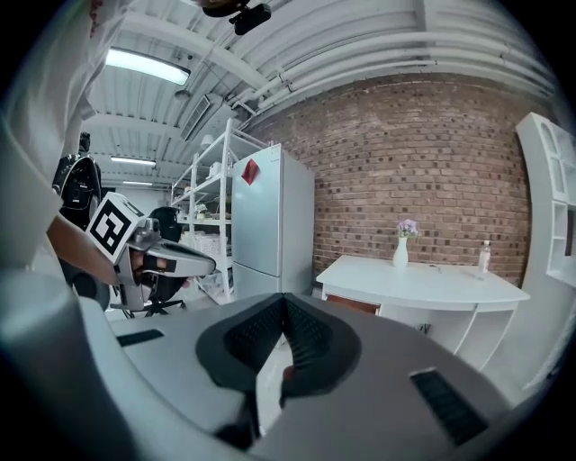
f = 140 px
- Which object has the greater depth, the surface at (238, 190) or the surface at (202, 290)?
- the surface at (202, 290)
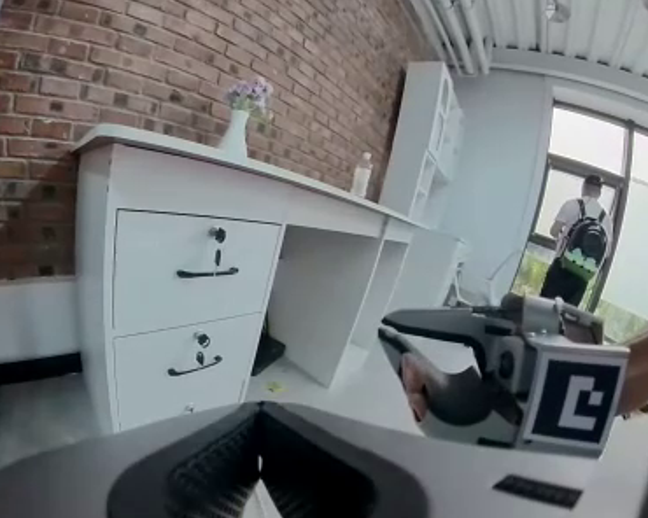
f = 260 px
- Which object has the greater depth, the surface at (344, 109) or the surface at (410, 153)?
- the surface at (410, 153)
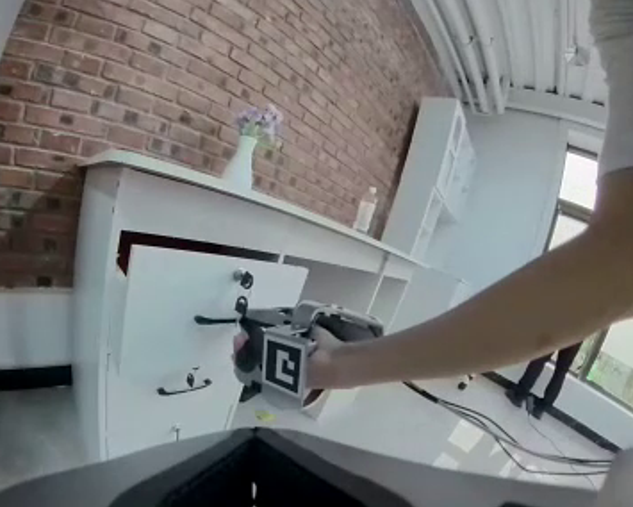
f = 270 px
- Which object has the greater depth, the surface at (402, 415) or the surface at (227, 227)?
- the surface at (402, 415)
